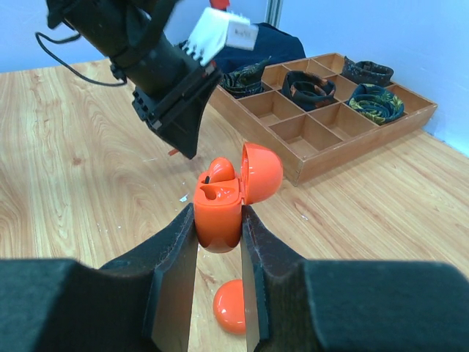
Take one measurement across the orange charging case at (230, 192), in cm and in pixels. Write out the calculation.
Actual size ≈ 4.7 cm
Opposite edges: (198, 237), (264, 147)
Apparent size = sqrt((264 - 198)^2 + (237 - 147)^2) = 112 px
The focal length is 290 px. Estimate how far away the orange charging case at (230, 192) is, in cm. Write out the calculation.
Depth = focal length * actual size / apparent size = 290 * 4.7 / 112 = 12.2 cm
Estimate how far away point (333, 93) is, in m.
0.48
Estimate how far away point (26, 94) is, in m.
0.53
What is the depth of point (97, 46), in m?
0.25
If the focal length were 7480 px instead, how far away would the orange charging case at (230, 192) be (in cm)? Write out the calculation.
Depth = focal length * actual size / apparent size = 7480 * 4.7 / 112 = 313.9 cm
